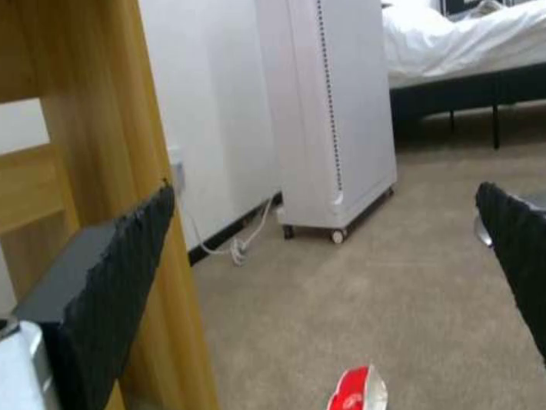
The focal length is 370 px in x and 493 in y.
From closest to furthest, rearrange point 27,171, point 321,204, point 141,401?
point 27,171, point 141,401, point 321,204

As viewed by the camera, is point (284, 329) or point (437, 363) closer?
point (437, 363)

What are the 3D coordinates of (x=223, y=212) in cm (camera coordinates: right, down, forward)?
(-20.8, 2.4, 164.3)

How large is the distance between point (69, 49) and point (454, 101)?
189.0cm

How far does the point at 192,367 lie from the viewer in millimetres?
711

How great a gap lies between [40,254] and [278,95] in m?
0.794

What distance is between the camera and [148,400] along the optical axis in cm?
84.0

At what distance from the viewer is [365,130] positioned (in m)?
1.337

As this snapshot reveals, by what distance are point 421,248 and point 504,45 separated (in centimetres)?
110.7

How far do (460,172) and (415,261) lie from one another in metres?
0.729

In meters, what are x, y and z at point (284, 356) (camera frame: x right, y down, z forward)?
(0.030, 0.259, 0.859)

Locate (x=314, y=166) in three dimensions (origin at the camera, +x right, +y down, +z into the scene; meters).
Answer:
(0.144, -0.099, 1.270)

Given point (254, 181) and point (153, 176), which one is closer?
point (153, 176)

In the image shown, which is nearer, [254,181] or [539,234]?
[539,234]

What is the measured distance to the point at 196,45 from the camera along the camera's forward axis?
152.8 cm

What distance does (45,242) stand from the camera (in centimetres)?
72.8

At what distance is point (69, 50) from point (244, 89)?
108.5cm

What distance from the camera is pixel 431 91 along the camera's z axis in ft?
6.715

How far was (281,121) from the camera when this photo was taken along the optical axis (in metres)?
1.308

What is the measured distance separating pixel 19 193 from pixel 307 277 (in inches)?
29.80

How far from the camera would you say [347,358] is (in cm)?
80.1

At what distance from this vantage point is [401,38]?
201.8 centimetres

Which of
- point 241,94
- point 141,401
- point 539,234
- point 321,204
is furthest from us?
point 241,94
